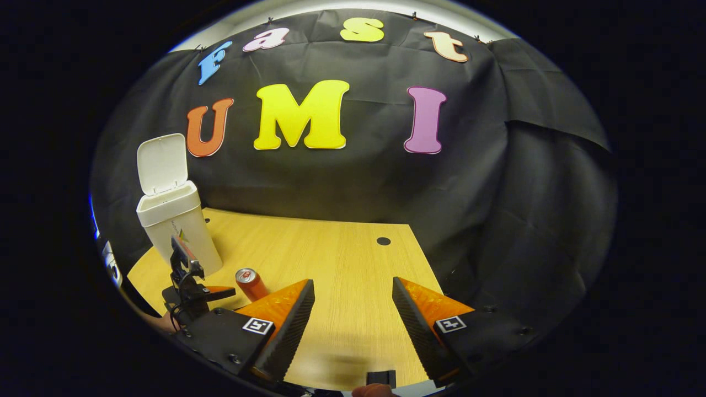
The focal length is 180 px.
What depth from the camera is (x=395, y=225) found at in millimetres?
774

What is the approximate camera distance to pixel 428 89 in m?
0.471

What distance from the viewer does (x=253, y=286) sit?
0.980 feet

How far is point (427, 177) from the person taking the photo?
63.5 cm

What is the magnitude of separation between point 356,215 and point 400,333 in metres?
0.535

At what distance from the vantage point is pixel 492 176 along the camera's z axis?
0.598 meters

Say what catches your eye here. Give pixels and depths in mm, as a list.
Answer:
- bare wood-grain desk (342,265): 523 mm

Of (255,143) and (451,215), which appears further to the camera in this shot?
(451,215)

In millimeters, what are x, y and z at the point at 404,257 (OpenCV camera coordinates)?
(177, 206, 569)

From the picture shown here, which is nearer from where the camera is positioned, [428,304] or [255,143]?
[428,304]

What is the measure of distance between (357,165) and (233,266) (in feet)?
1.907

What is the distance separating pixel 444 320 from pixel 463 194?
2.425ft

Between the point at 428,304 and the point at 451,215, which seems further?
the point at 451,215

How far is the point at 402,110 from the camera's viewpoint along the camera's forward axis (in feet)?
1.678

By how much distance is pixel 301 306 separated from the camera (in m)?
0.102

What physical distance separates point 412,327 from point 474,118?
79.3 centimetres

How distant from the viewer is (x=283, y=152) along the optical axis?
22.91 inches

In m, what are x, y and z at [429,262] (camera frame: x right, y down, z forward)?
(0.412, 0.354, 0.840)
